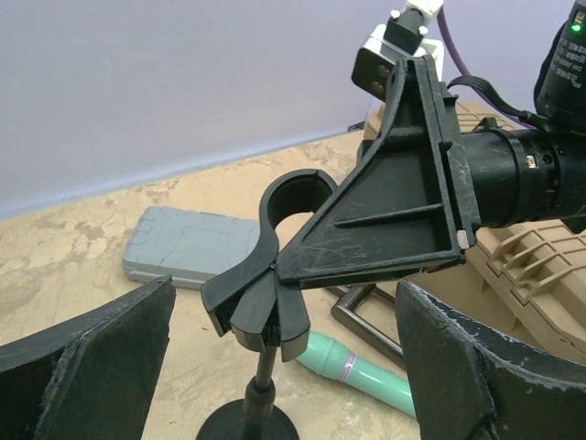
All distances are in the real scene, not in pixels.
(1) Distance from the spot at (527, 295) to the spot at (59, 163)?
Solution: ~664 mm
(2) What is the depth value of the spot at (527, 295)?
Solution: ~376 mm
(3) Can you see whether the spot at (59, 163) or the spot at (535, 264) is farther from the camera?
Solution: the spot at (59, 163)
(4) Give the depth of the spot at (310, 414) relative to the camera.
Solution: ~439 mm
